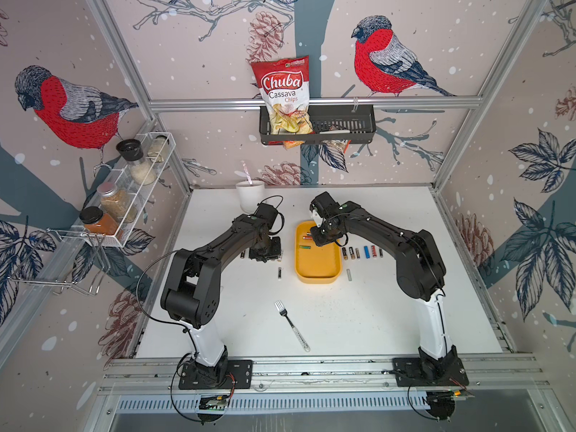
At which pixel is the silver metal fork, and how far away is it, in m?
(281, 309), 0.870 m
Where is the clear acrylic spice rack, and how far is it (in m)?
(140, 163), 0.771 m
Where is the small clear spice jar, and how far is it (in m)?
(159, 144), 0.884 m
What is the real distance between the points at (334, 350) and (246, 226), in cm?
47.0
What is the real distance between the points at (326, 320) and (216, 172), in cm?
81.0
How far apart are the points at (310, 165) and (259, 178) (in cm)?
24.7
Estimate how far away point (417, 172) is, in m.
1.238
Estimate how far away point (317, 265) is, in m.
0.958
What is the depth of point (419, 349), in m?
0.678
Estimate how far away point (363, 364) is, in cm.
77.2
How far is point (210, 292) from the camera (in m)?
0.481
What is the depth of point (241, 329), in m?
0.841
